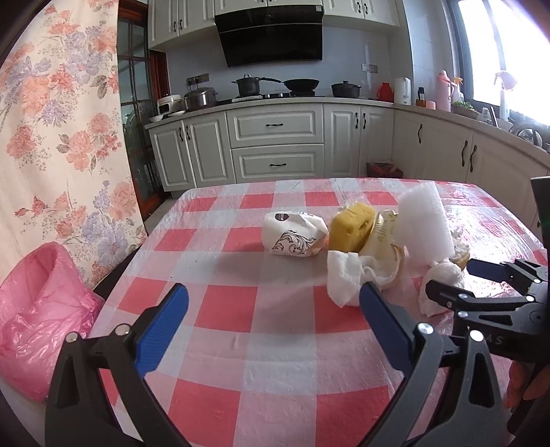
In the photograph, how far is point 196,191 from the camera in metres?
0.454

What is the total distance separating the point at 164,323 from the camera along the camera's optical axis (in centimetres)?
8.1

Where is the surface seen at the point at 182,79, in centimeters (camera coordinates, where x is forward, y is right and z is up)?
(172.3, -99.0, 157.3)

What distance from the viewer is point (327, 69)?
1.575m

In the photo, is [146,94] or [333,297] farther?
[146,94]

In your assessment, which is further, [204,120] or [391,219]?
[204,120]

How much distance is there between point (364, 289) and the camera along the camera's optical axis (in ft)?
0.332

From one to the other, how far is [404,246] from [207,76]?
90.81 inches

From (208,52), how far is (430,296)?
242.6 centimetres

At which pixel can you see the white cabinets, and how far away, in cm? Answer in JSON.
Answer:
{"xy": [275, 148], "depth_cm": 158.1}

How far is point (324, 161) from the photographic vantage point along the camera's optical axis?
159.3 cm

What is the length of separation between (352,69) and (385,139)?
85.1 centimetres

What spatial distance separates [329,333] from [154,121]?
2029mm

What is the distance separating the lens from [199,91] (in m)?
1.473

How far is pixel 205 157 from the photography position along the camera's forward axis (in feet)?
5.458

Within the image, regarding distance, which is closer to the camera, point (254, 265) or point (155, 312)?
point (155, 312)

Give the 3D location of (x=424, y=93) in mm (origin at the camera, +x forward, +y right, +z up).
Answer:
(1132, 1216, 1075)

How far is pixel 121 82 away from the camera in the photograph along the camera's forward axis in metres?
1.213

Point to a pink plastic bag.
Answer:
[37,310]
